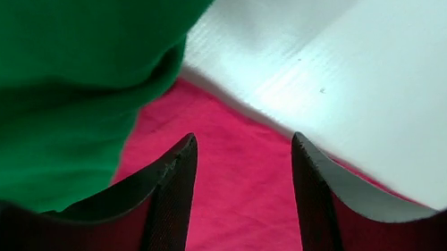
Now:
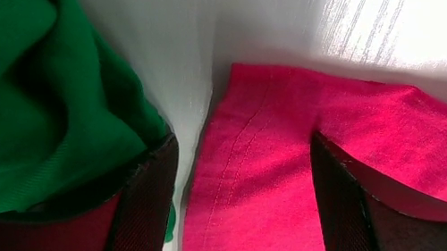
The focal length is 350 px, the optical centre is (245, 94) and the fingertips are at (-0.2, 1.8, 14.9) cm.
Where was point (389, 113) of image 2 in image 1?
[248, 142]
